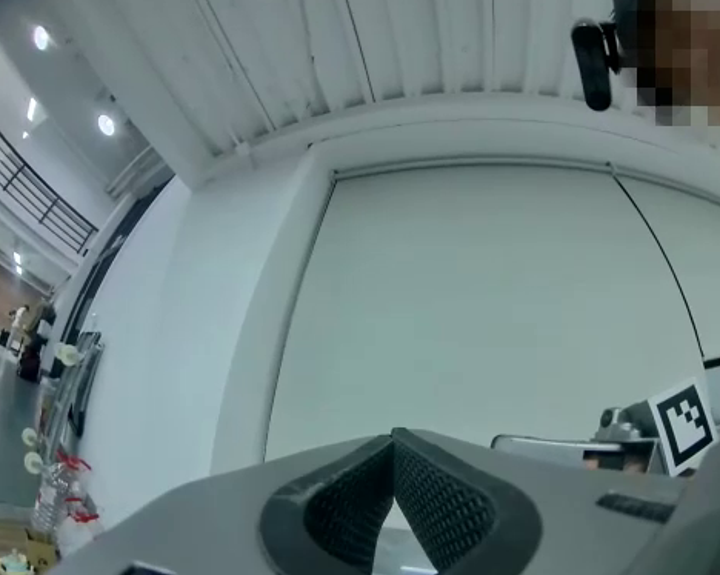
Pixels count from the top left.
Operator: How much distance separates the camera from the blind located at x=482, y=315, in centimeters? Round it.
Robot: 68 cm
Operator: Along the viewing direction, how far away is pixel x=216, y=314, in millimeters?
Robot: 770 mm
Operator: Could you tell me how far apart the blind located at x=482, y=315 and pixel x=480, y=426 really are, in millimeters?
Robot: 345 mm
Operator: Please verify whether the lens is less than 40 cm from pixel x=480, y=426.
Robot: no
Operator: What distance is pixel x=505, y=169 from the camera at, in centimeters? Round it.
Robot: 104 cm
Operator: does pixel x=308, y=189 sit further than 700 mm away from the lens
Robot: yes
